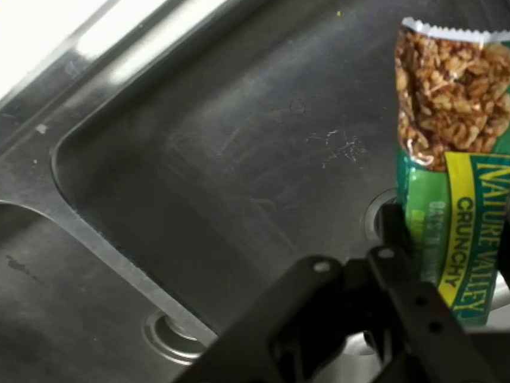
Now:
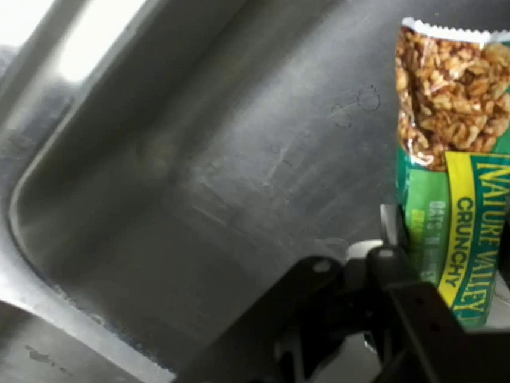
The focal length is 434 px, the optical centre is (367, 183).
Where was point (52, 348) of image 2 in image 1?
[29, 260]
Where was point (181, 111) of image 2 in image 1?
[165, 96]
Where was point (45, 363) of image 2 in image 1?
[20, 271]
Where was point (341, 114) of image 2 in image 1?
[279, 114]
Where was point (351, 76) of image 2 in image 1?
[287, 90]
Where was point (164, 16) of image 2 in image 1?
[171, 58]
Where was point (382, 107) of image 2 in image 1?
[307, 114]
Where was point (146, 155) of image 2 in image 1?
[135, 123]
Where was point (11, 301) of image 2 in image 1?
[39, 211]
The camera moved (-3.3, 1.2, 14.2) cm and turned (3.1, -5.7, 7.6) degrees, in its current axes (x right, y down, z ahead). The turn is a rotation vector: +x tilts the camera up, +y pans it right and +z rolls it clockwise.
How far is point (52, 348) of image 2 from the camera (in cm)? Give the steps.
Match in image 1: (29, 260)
Lens distortion: small
Without the rotation = (29, 260) rotated by (-3.1, 5.7, -7.6) degrees = (103, 318)
Shift in x = 103 − 52 = 51 px
Pixels from centre = 103 − 367 = -264 px
Depth = (focal length × move right − pixels from centre × move ahead) / shift = (434 × (-3.3) − (-264) × 14.2) / 51 = (-1432.2 − (-3748.8)) / 51 = 2316.6 / 51 = 45.4 cm
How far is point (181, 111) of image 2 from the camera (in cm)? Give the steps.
Match in image 1: (165, 96)
Lens distortion: small
Without the rotation = (165, 96) rotated by (-3.1, 5.7, -7.6) degrees = (209, 146)
Shift in y = 146 − 111 = 35 px
Pixels from centre = 146 − 183 = -37 px
Depth = (focal length × move down − pixels from centre × move ahead) / shift = (434 × 1.2 − (-37) × 14.2) / 35 = (520.8 − (-525.4)) / 35 = 1046.2 / 35 = 29.9 cm
